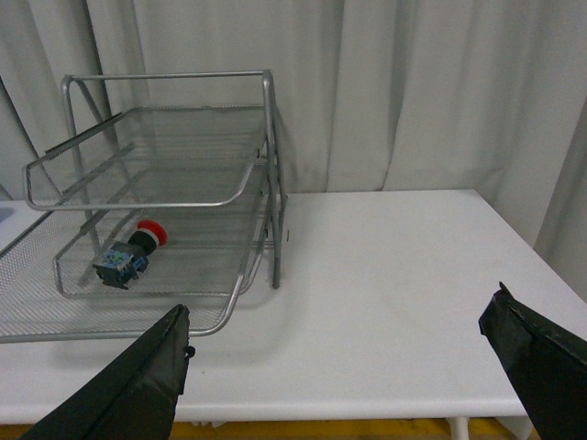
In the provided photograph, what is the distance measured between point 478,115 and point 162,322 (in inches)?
27.35

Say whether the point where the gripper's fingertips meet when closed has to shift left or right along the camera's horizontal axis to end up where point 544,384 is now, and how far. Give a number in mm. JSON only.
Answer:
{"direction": "right", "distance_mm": 48}

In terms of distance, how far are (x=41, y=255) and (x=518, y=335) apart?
489 mm

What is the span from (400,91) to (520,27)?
0.204m

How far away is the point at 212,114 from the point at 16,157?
0.402m

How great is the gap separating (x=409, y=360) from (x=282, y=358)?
0.141 m

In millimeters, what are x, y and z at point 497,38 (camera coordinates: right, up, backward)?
(325, 297, -577)

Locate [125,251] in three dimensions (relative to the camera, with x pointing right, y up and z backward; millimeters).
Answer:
(-228, -37, -491)

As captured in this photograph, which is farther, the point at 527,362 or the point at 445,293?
the point at 445,293

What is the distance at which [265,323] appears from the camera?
1.492 feet

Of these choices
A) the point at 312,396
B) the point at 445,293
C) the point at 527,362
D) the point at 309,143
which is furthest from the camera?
the point at 309,143

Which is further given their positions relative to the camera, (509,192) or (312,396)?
(509,192)

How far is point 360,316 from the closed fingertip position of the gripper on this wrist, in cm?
37.9

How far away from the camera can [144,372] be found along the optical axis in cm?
7.5

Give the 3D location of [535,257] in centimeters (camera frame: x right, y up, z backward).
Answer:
(36.8, -5.0, -55.2)

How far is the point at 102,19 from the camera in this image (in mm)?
557

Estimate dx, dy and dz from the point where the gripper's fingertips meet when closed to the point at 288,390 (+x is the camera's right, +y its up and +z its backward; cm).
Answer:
(-1.4, -14.9, -27.6)

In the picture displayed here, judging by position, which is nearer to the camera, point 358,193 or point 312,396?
point 312,396

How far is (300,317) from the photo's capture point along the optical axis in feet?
1.512

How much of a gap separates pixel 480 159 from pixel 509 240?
0.614 ft

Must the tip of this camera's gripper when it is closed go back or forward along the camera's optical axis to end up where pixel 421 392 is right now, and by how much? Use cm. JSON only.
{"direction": "forward", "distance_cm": 26.8}

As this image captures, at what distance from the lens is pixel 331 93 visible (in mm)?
629

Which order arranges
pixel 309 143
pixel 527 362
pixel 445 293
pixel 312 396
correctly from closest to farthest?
1. pixel 527 362
2. pixel 312 396
3. pixel 445 293
4. pixel 309 143

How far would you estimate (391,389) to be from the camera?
0.373 metres

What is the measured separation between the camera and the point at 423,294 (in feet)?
1.609

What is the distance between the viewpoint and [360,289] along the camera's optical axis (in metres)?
0.502

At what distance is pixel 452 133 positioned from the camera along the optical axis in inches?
26.37
